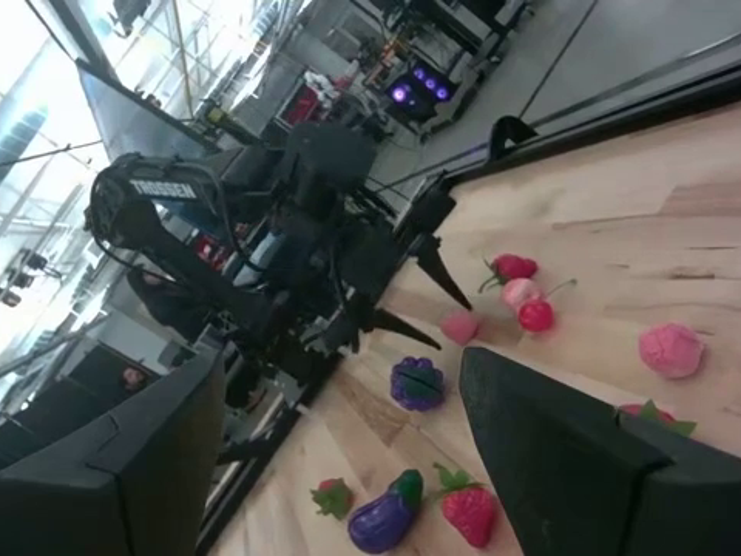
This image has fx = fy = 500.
The Euclidean distance from the gripper fingertips to the red cherry located at (536, 315) is 31.7cm.
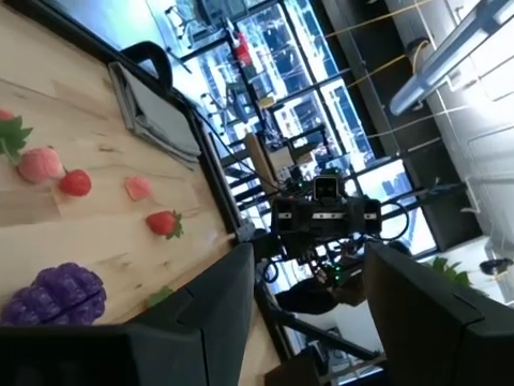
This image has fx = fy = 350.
The Euclidean distance from the gripper fingertips to the roundish dark purple fruit is 18.3cm.
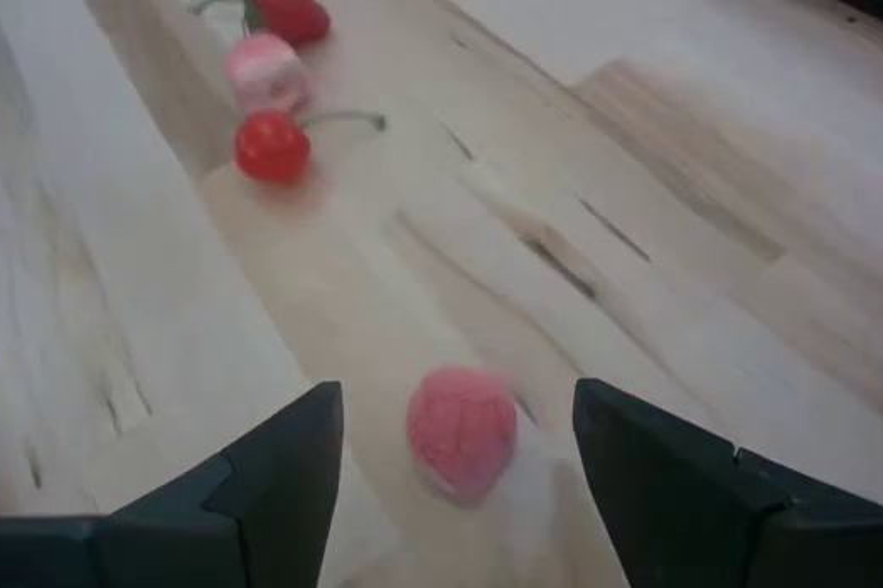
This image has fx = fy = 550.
The Euclidean distance from the gripper fingertips to the cherry located at (273, 145) is 11.7cm.
